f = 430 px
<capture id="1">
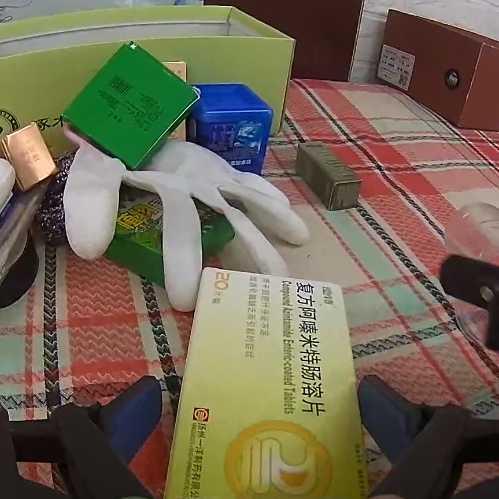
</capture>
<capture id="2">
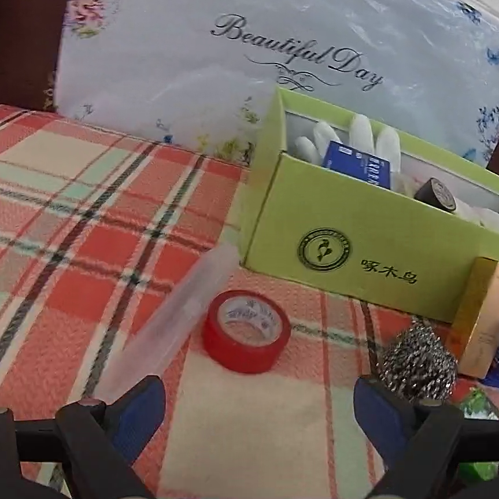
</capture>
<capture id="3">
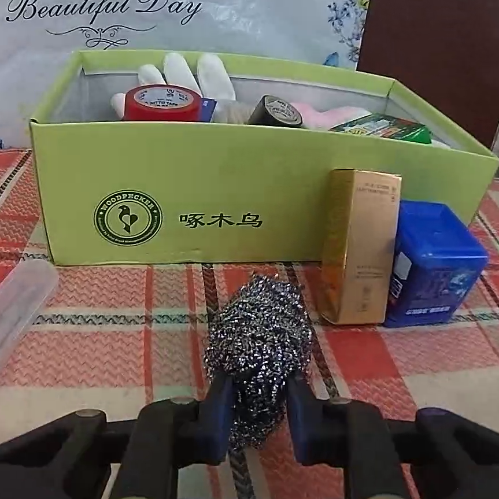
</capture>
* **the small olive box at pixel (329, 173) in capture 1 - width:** 3.1 centimeters
